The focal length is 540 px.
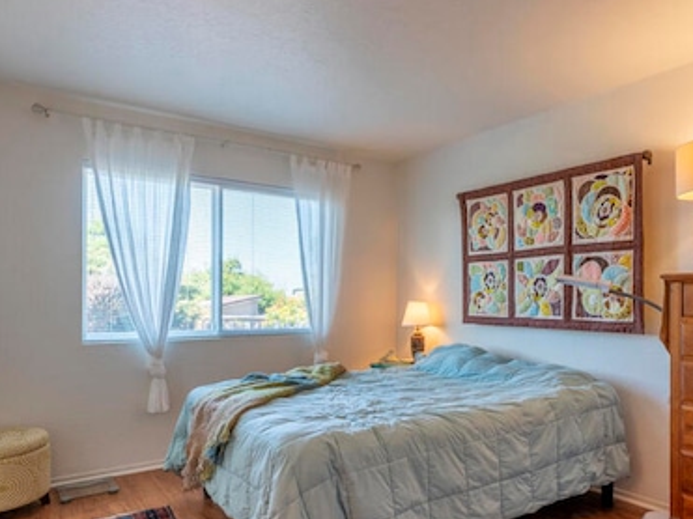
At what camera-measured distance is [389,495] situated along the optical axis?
2.07m

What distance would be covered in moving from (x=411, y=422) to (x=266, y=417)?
658 mm

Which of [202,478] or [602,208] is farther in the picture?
[602,208]

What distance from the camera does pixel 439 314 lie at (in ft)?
14.8

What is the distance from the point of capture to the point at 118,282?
381 centimetres

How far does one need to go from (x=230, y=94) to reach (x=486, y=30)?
65.8 inches

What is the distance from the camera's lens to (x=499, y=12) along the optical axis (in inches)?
96.3

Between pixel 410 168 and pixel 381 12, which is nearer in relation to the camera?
pixel 381 12

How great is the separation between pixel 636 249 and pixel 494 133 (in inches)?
60.7

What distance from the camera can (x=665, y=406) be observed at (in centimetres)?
278

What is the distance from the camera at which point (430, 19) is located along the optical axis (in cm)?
255

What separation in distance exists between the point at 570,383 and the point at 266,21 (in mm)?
2483

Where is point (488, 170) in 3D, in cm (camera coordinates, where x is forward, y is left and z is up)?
(413, -111, 68)

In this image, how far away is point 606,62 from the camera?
2.88 m

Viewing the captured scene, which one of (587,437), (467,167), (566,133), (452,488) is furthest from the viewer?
(467,167)

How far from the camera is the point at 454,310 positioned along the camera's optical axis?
14.3 feet

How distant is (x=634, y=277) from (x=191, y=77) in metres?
2.82

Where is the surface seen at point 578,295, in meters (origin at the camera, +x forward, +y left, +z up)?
(3.28, -1.49, -0.24)

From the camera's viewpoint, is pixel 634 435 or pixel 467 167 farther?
pixel 467 167

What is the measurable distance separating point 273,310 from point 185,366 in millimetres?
802

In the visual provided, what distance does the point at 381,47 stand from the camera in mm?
2847

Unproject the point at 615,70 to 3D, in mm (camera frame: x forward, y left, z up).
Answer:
(2966, -1520, 1059)

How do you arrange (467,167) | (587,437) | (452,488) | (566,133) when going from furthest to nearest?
(467,167) → (566,133) → (587,437) → (452,488)
